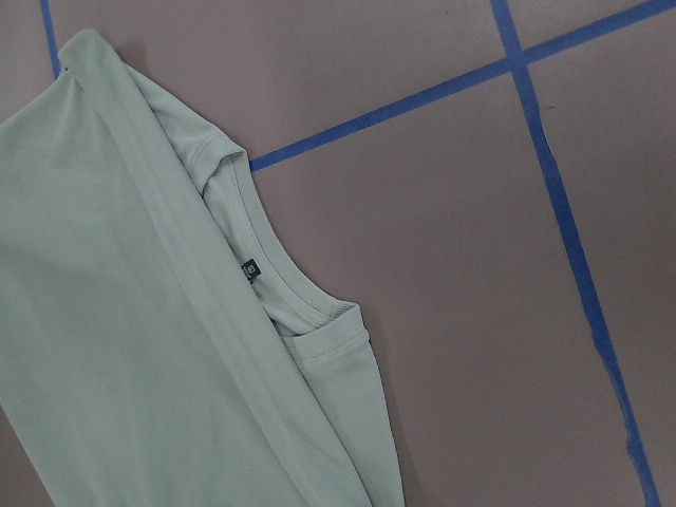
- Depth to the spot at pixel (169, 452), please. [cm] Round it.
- 41 cm
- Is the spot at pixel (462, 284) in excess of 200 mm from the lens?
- yes
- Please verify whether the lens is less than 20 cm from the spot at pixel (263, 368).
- no
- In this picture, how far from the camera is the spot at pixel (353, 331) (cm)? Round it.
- 36 cm
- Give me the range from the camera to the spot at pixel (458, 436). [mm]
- 331 mm
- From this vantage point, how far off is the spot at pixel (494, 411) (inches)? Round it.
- 13 in
